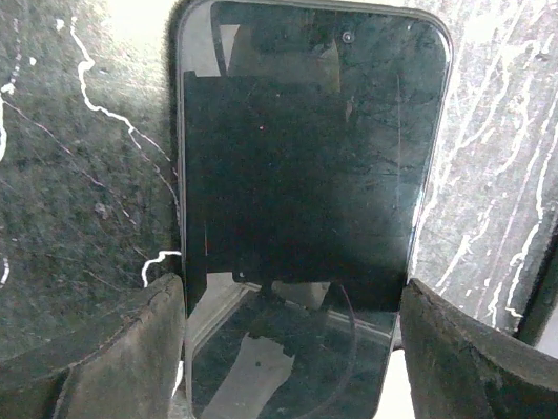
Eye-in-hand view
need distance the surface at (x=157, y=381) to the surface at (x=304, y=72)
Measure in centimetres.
about 9.0 centimetres
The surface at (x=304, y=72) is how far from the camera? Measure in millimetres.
about 129 millimetres
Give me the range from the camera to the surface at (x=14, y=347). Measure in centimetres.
about 13.6 centimetres
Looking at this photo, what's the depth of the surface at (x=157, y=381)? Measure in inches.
about 4.3 inches
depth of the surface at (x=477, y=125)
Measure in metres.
about 0.178 metres
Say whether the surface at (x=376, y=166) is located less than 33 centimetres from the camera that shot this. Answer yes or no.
yes
